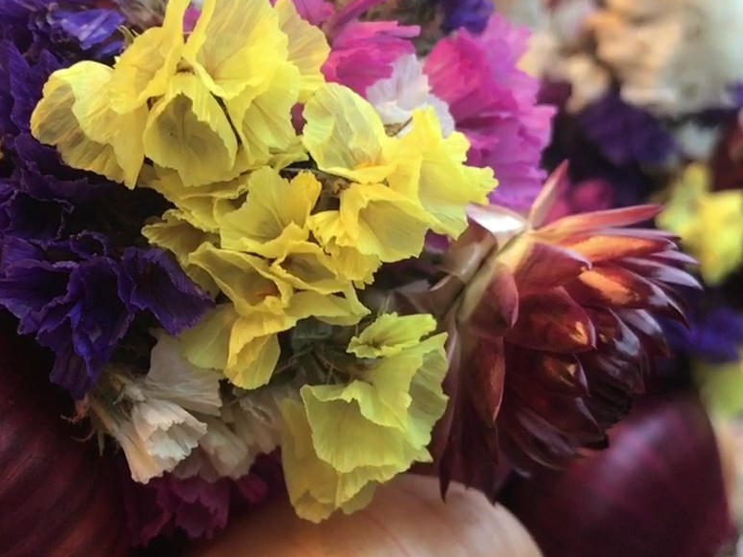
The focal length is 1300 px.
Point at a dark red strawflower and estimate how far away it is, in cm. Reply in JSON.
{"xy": [551, 332], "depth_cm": 16.7}
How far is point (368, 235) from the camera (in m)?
0.158
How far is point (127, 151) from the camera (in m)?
0.153
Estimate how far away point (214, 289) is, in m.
0.163
